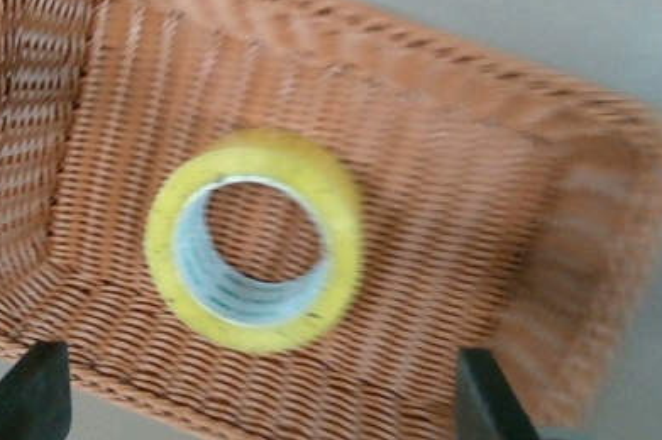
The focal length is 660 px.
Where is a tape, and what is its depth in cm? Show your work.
Position in the image: (346, 237)
Edges: (253, 129), (253, 352)
Apparent size = 352 - 129 = 223 px
Actual size: about 11.8 cm
Depth = focal length * actual size / apparent size = 660 * 11.8 / 223 = 34.9 cm
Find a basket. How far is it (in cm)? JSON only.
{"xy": [31, 110], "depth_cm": 36.5}
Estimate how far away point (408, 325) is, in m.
0.38
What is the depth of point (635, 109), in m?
0.29
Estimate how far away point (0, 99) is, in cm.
34.6
